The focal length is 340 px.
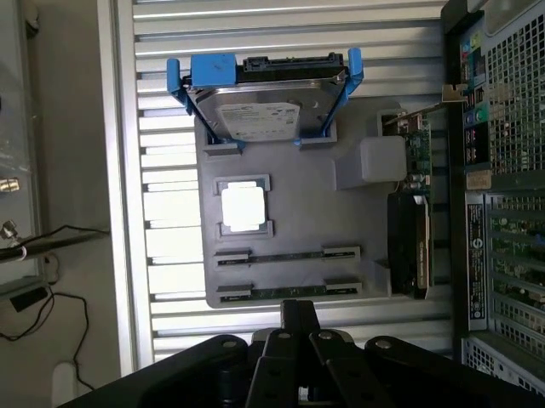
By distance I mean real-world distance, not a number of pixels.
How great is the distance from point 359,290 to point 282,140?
0.168m

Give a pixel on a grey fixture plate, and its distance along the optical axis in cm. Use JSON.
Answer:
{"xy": [306, 212], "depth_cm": 35.0}

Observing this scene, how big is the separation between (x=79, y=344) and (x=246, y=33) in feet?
4.339

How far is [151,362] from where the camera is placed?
0.362m

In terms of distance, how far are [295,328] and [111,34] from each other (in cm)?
37.6

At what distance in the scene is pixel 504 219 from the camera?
310 millimetres

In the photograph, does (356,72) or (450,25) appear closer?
(356,72)

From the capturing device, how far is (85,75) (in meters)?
1.215

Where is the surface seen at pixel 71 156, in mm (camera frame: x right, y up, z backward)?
(-731, 187, -1214)

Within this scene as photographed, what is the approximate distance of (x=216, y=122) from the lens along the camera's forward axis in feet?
0.879

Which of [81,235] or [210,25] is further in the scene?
[81,235]

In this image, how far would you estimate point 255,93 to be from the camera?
0.210 m

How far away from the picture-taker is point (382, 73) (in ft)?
1.177

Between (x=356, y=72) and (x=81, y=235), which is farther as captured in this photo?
(x=81, y=235)

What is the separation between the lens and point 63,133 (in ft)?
3.988

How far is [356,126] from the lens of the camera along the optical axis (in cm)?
35.0

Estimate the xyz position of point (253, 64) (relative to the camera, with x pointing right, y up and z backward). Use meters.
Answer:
(-0.011, 0.087, -0.202)

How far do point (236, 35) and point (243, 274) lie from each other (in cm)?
25.7
